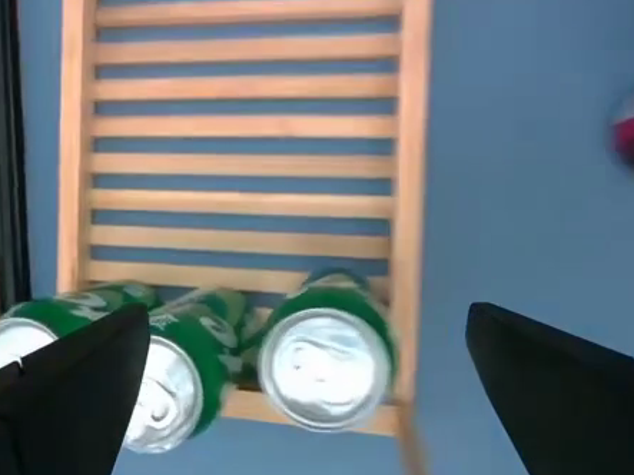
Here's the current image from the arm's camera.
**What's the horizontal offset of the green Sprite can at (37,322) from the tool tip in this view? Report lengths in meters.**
0.122 m left.

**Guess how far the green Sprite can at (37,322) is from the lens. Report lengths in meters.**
Approx. 0.226 m.

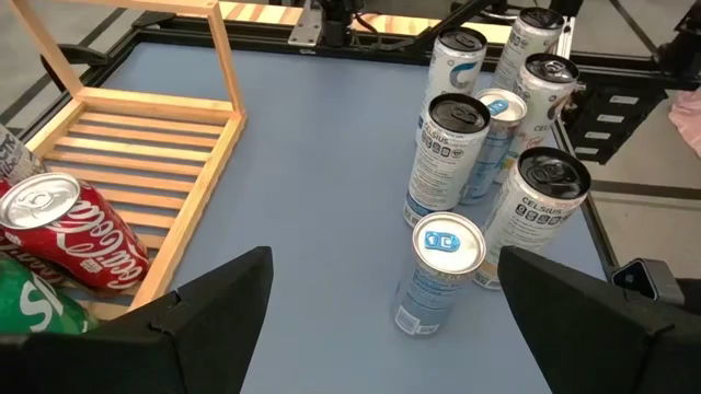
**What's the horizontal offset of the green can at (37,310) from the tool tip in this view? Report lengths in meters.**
0.229 m left.

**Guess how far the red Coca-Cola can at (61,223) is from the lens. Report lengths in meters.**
Approx. 0.259 m.

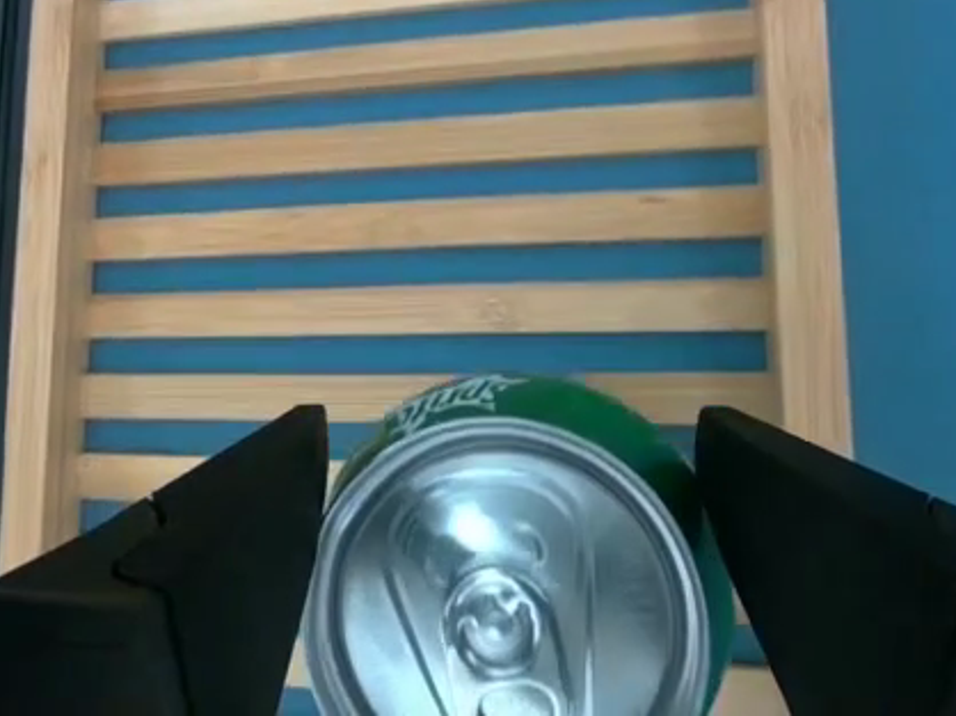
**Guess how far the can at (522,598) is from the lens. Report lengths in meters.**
Approx. 0.112 m.

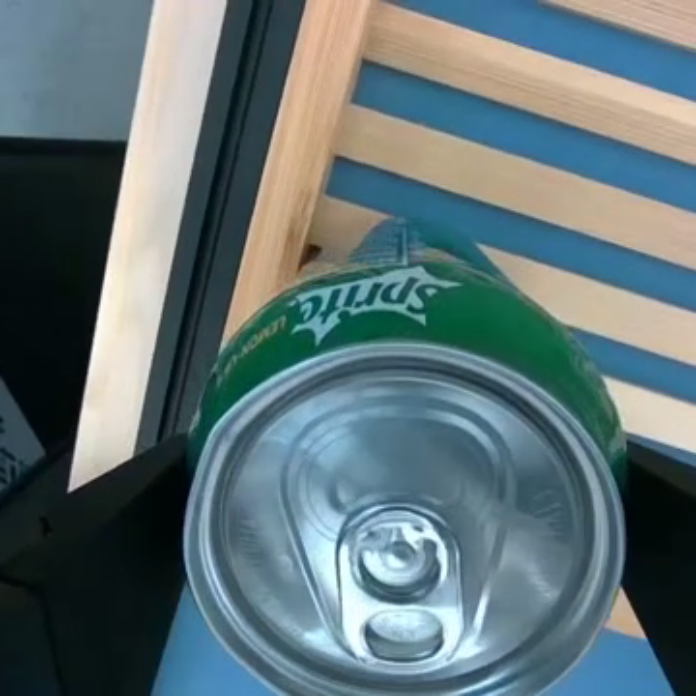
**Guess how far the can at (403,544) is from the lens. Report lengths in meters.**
Approx. 0.079 m.

